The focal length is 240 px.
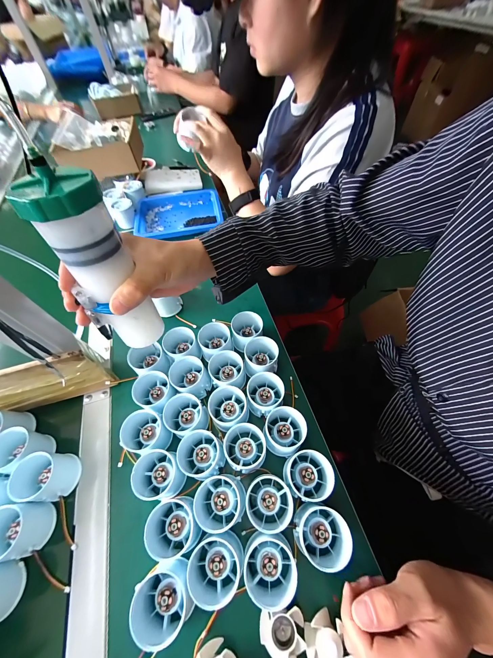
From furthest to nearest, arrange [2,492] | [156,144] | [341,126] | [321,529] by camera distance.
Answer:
[156,144], [341,126], [2,492], [321,529]

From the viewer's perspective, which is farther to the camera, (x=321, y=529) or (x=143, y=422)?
(x=143, y=422)

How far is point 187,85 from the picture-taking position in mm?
1090

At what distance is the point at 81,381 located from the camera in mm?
353

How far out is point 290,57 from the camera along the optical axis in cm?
40.4

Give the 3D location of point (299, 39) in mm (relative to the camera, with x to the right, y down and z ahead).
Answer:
(83, -453, 378)

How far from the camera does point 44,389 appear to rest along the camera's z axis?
0.347 meters

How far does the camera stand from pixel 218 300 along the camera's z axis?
14.40 inches

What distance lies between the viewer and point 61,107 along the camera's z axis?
1.007 m

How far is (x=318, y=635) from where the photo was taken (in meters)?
0.235

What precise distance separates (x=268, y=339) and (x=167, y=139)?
1.211m

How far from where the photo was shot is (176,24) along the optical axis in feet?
4.488

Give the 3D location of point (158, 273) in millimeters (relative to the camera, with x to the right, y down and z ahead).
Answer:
(-90, -57, 247)

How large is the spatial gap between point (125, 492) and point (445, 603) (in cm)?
34.9

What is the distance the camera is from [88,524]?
31.3cm

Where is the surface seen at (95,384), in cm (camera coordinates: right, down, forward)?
(-23.2, 8.5, 37.2)

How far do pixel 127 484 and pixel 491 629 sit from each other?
0.395 meters

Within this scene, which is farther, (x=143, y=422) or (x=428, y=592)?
(x=143, y=422)

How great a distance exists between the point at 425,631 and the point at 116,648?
0.296m

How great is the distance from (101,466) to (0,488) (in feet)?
0.353

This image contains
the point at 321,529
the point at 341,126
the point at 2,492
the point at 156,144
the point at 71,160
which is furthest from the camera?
the point at 156,144

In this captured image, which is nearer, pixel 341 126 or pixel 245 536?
pixel 245 536

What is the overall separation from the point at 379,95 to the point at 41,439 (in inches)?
28.97
